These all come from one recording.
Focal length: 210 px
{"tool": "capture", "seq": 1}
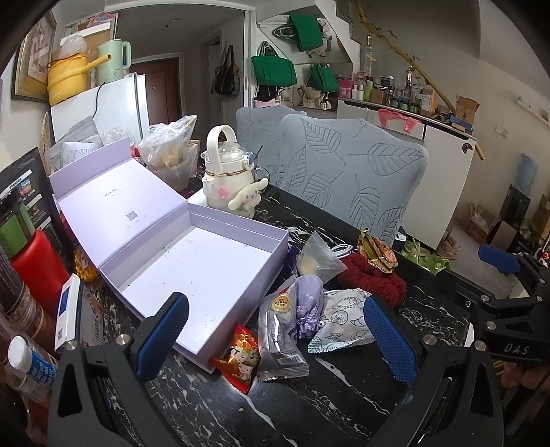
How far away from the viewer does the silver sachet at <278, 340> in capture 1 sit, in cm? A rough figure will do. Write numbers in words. nineteen centimetres
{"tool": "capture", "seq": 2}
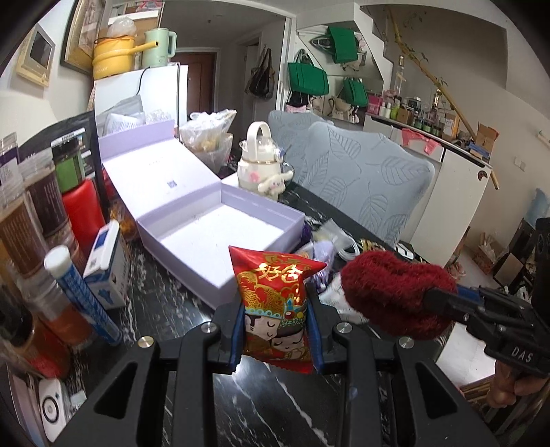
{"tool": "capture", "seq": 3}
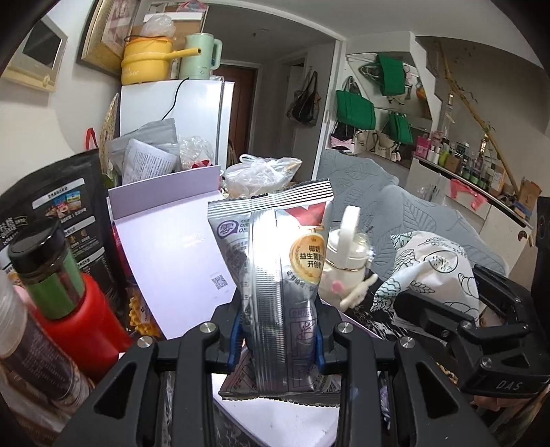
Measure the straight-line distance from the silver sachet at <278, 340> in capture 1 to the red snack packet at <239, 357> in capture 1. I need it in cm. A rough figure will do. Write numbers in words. five centimetres
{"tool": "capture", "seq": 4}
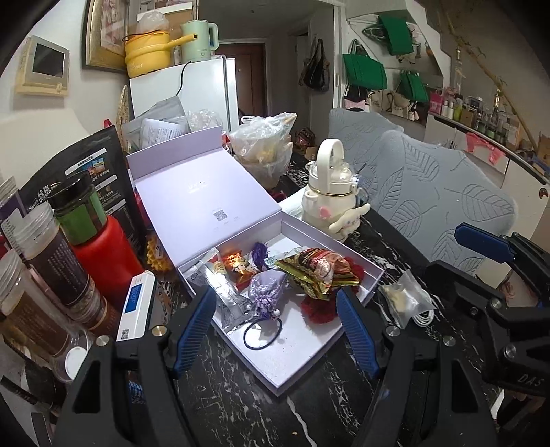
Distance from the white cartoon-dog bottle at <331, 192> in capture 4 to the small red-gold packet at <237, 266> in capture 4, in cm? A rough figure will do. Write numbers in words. nineteen centimetres
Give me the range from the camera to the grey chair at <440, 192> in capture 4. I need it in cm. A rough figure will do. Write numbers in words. forty centimetres
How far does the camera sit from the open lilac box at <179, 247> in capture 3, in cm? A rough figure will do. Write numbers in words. thirty-one centimetres
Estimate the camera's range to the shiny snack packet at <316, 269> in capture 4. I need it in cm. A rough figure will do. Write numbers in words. twenty-five centimetres
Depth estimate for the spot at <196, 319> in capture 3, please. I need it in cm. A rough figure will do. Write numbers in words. twenty-five centimetres
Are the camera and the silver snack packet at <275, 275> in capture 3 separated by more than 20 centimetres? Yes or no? no
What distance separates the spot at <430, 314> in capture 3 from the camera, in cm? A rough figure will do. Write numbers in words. nine centimetres
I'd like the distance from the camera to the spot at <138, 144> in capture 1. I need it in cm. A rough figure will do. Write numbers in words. forty-two centimetres
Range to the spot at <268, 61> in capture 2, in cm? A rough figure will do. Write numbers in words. one hundred eighty-one centimetres
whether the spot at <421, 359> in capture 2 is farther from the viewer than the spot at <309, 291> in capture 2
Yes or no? no
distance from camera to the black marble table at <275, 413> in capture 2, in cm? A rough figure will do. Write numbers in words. sixteen centimetres
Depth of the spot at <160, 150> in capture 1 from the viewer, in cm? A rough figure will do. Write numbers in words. forty-four centimetres
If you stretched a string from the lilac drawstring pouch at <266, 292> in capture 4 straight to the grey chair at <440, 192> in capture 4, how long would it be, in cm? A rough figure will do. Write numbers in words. forty-nine centimetres
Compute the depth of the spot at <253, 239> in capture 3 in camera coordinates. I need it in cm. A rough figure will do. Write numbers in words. nine centimetres
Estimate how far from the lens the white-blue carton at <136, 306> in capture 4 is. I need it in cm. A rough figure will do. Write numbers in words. twenty-one centimetres
